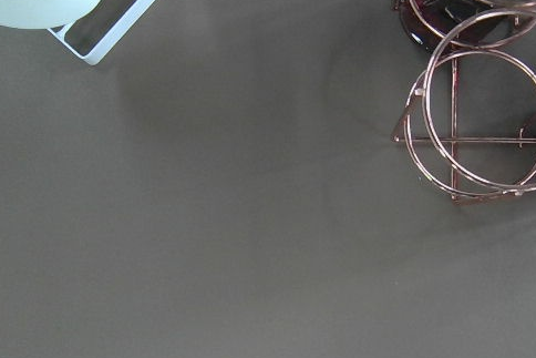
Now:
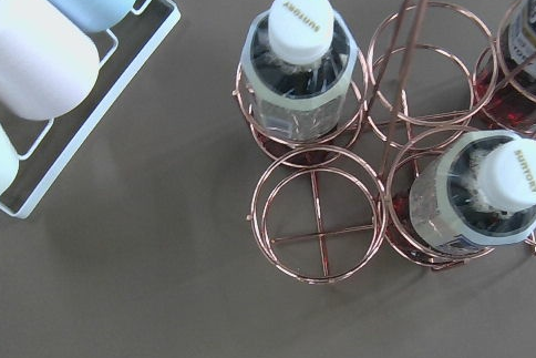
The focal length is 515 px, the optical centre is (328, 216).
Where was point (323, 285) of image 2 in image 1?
[451, 202]
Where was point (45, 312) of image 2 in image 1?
[110, 182]
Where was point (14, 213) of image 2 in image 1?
[83, 55]
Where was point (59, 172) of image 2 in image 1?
[140, 13]
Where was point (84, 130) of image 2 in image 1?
out of view
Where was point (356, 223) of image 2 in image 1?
[497, 134]
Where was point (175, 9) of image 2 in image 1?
out of view
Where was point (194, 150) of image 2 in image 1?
[311, 11]
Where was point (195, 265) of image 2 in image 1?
[296, 154]
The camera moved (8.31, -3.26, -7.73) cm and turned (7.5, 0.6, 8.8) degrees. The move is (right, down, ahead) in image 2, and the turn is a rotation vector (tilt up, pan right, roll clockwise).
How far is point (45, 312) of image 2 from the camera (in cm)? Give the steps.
Match in image 1: (110, 182)
Lens distortion: small
With the camera's turn undone = (110, 182) rotated by (-7.5, -0.6, -8.8) degrees = (105, 284)
Disparity in x = 105 − 45 = 60 px
Pixels from centre = 105 − 328 = -223 px
Depth = (focal length × move right − pixels from centre × move ahead) / disparity = (515 × 8.31 − (-223) × (-7.73)) / 60 = (4279.65 − 1723.79) / 60 = 2555.86 / 60 = 42.6 cm
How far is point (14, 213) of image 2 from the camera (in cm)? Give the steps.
Match in image 1: (83, 55)
Lens distortion: small
With the camera's turn undone = (83, 55) rotated by (-7.5, -0.6, -8.8) degrees = (67, 164)
Disparity in x = 67 − 14 = 53 px
Pixels from centre = 67 − 328 = -261 px
Depth = (focal length × move right − pixels from centre × move ahead) / disparity = (515 × 8.31 − (-261) × (-7.73)) / 53 = (4279.65 − 2017.53) / 53 = 2262.12 / 53 = 42.7 cm
